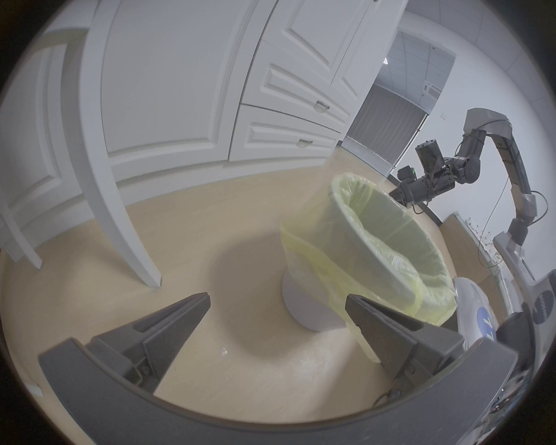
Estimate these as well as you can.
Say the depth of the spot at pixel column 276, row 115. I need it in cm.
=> approx. 44.3 cm
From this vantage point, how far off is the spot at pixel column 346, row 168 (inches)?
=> approx. 49.9 in
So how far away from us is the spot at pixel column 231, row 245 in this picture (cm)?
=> approx. 34.7 cm
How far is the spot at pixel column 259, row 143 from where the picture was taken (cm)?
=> approx. 49.3 cm
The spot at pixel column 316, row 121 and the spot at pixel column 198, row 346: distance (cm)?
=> approx. 84.7 cm
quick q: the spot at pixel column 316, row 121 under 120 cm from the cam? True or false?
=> true
